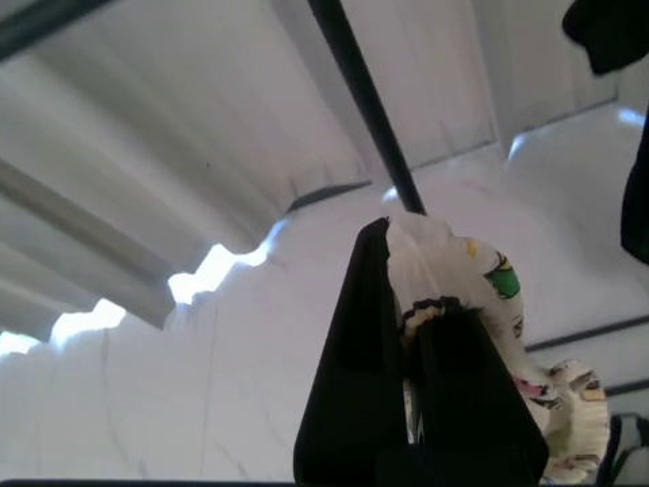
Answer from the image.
Which one's further back, pixel (484,161) or pixel (77,346)? Pixel (77,346).
Can you measure pixel (441,209) to pixel (206,294)? Approximately 91 centimeters.
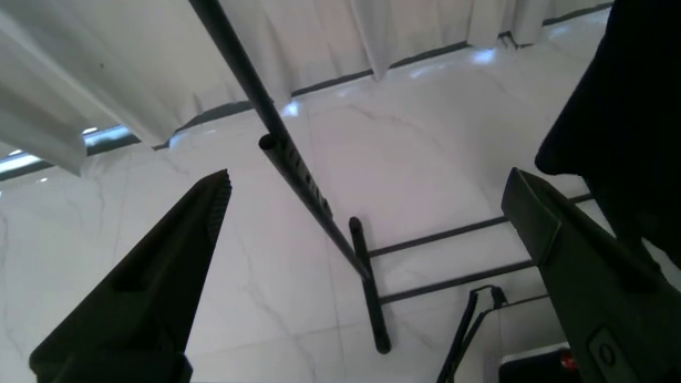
Which one's further back, pixel (312,237) or pixel (405,69)? Pixel (405,69).
Can you measure pixel (347,190) to pixel (393,151)? Approximately 21 centimeters.
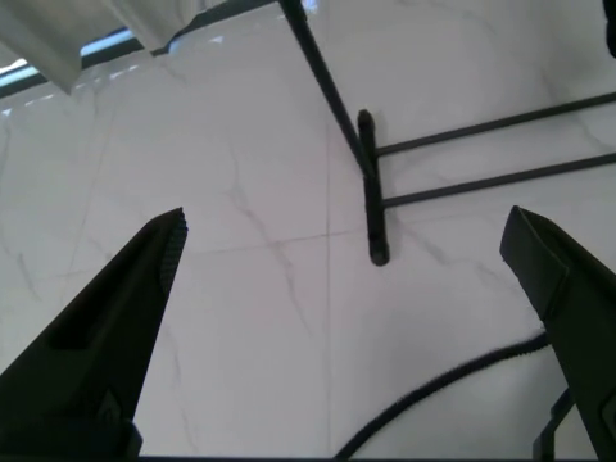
Which one's further back, pixel (546,75) or pixel (208,217)? Pixel (208,217).
Can you measure pixel (5,194) to pixel (546,75)? Approximately 172 centimeters.
